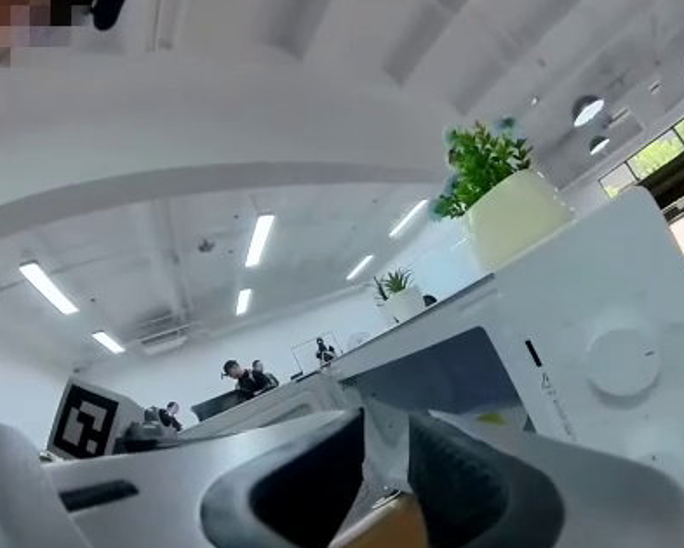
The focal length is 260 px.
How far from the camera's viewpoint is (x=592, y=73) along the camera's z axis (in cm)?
247.4

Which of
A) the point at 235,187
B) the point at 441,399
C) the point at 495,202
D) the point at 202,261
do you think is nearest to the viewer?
the point at 495,202

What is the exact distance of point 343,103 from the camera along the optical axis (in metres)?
2.078

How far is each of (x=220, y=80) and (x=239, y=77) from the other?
16.5cm

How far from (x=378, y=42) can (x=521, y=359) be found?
3.246 m

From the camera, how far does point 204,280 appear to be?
165.38 inches

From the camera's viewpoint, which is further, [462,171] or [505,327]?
[462,171]

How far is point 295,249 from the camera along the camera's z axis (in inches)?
176.91

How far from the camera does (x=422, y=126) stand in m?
2.616

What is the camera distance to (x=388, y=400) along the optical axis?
0.436 metres

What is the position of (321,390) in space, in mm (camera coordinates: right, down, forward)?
(-35, 178, 386)

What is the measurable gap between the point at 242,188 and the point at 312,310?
14.691 feet

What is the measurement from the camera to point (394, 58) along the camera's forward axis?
2463mm

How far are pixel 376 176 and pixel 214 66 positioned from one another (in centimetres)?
148.4

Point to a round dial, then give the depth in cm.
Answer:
(622, 364), 7.7 cm

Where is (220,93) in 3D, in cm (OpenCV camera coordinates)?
(-82.8, -116.9, 149.1)

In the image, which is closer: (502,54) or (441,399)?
(441,399)

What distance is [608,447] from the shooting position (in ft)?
0.295
